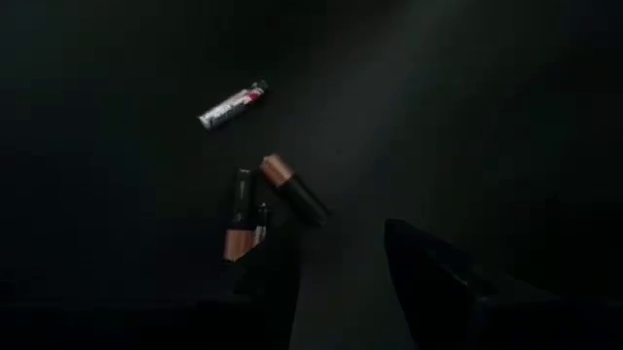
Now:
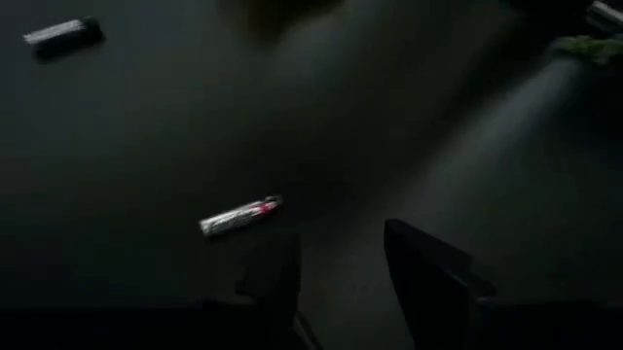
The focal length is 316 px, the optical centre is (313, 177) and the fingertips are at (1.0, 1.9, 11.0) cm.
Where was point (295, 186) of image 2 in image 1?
[278, 66]
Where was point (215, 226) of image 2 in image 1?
[214, 119]
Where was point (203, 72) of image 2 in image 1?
out of view
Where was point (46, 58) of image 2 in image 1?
out of view
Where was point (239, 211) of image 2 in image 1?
[233, 101]
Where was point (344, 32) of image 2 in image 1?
out of view
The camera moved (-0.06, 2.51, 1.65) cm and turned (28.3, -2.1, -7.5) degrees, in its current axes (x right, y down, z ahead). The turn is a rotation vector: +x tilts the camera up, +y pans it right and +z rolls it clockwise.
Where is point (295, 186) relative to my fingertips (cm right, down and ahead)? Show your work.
Match in image 1: (278, 66)
Lens distortion: small
Without the rotation = (278, 66) rotated by (-28.3, 2.1, 7.5) degrees = (295, 224)
Disparity in y = 224 - 186 = 38 px
Pixels from centre = 224 - 177 = 47 px
Depth = (focal length * move down - pixels from centre * move ahead) / disparity = (316 * 2.51 - 47 * 1.65) / 38 = (793.16 - 77.55) / 38 = 715.61 / 38 = 18.8 cm
Right of the camera = (x - centre x) * depth / focal length = (295 - 313) * 18.8 / 316 = -1.1 cm
Down from the camera = (y - centre y) * depth / focal length = (186 - 177) * 18.8 / 316 = 0.5 cm
Offset = (right, down, depth) - fingertips = (-1.1, 0.5, 18.8) - (1.0, 1.9, 11.0) = (-2.1, -1.4, 7.8) cm
Between the fingers? no
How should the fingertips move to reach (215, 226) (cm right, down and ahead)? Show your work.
Match in image 1: (214, 119)
Lens distortion: small
Without the rotation = (214, 119) rotated by (-28.3, 2.1, 7.5) degrees = (223, 266)
Disparity in y = 266 - 226 = 40 px
Pixels from centre = 266 - 177 = 89 px
Depth = (focal length * move down - pixels from centre * move ahead) / disparity = (316 * 2.51 - 89 * 1.65) / 40 = (793.16 - 146.85) / 40 = 646.31 / 40 = 16.2 cm
Right of the camera = (x - centre x) * depth / focal length = (215 - 313) * 16.2 / 316 = -5.0 cm
Down from the camera = (y - centre y) * depth / focal length = (226 - 177) * 16.2 / 316 = 2.5 cm
Offset = (right, down, depth) - fingertips = (-5.0, 2.5, 16.2) - (1.0, 1.9, 11.0) = (-6.0, 0.6, 5.2) cm
Between the fingers? no
